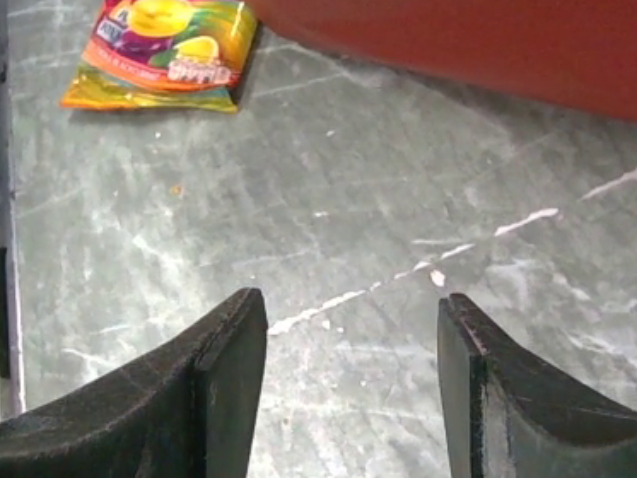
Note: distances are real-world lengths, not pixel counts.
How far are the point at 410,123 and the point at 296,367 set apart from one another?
138 millimetres

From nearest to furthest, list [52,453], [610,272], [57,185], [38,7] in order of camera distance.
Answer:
[52,453] → [610,272] → [57,185] → [38,7]

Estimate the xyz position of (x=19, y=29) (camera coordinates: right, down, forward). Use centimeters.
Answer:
(-22.9, -16.1, 53.0)

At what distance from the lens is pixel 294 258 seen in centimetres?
35.4

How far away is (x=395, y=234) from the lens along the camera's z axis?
332 millimetres

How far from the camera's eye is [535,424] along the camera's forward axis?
7.2 centimetres

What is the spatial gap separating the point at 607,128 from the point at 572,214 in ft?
0.14

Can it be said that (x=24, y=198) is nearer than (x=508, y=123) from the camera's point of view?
No

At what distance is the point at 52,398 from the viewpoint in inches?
15.67

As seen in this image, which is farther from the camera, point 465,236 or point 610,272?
point 465,236

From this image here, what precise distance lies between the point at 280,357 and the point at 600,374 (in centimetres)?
15.2

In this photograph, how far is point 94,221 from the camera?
1.404ft

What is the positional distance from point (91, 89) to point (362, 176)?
0.21 m

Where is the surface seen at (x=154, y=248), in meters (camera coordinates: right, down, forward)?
(-0.094, 0.005, 0.399)

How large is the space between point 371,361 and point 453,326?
20.0 centimetres

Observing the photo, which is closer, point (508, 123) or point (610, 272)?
point (610, 272)

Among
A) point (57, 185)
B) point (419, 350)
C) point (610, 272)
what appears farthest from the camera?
point (57, 185)

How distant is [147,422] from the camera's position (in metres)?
0.08

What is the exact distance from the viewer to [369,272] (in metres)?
0.33

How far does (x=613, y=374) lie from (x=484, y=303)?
0.06 metres

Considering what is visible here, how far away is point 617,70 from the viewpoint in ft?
0.76

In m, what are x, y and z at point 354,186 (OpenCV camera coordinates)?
(0.019, -0.027, 0.352)

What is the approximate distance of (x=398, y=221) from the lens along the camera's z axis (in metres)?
0.33
